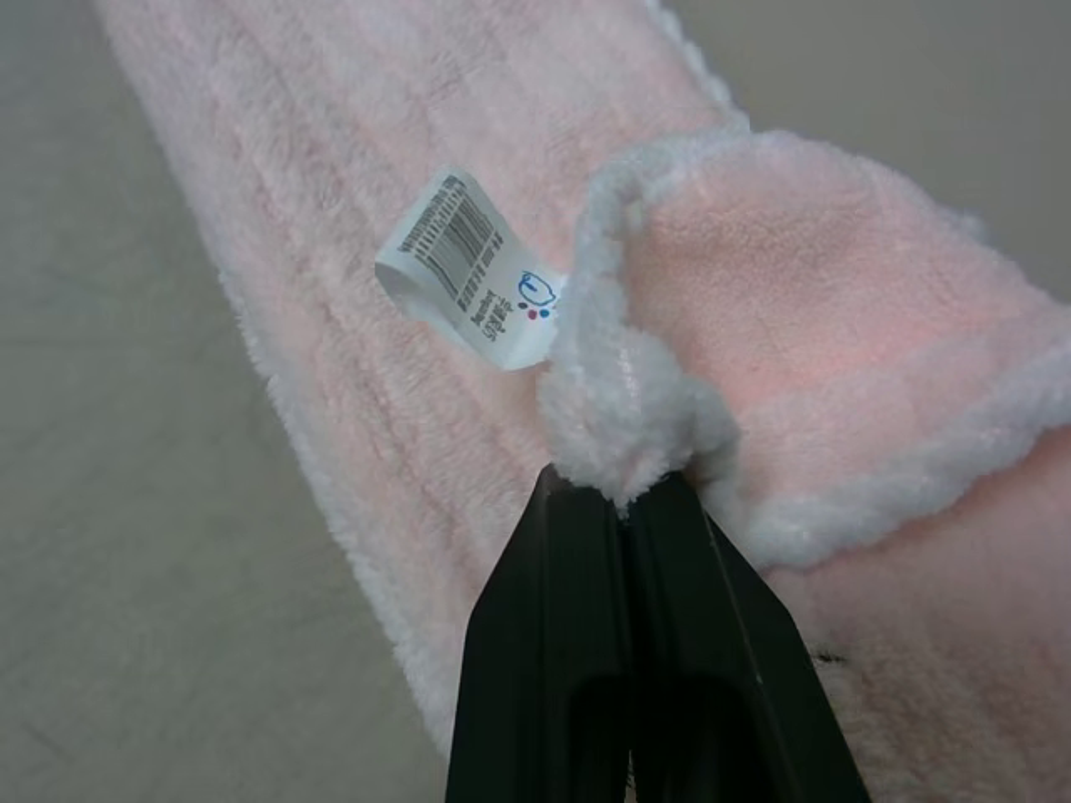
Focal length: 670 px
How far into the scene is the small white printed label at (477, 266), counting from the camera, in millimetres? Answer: About 96 mm.
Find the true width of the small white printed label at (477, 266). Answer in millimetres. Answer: Roughly 27 mm.
